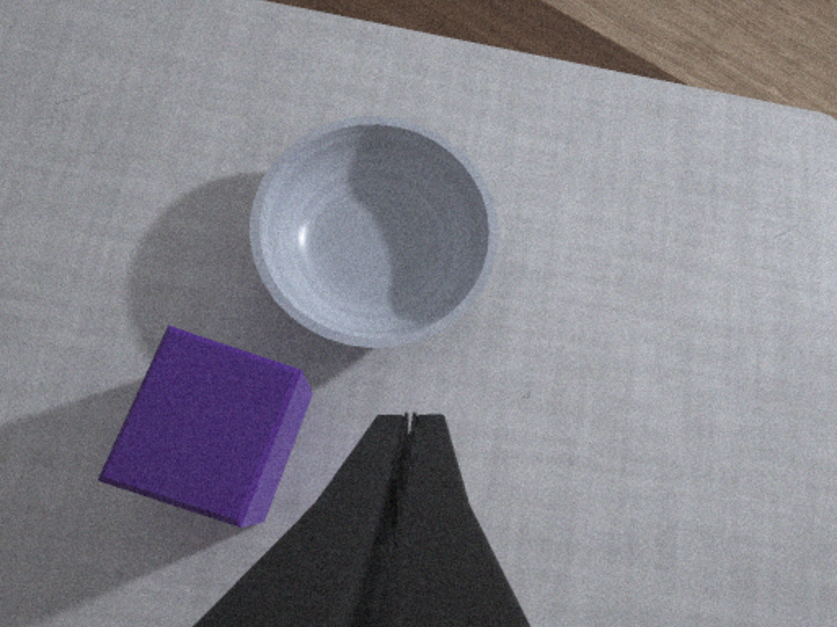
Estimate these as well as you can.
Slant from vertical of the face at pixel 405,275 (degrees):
90
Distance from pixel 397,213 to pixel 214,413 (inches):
3.8
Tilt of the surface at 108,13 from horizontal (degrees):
0
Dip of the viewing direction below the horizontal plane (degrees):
75
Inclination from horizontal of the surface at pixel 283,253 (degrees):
53
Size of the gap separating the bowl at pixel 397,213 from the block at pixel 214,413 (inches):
0.6
